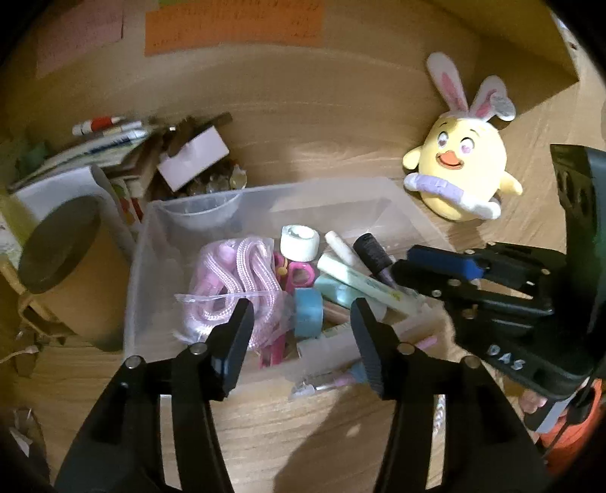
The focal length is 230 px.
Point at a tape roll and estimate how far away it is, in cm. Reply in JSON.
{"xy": [299, 242], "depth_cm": 22.4}
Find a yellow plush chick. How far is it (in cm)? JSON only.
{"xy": [461, 158], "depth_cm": 26.0}
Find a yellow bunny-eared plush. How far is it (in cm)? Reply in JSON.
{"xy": [478, 171], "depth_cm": 25.0}
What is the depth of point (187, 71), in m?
0.186
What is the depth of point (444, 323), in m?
0.209
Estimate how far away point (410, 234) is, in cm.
23.1
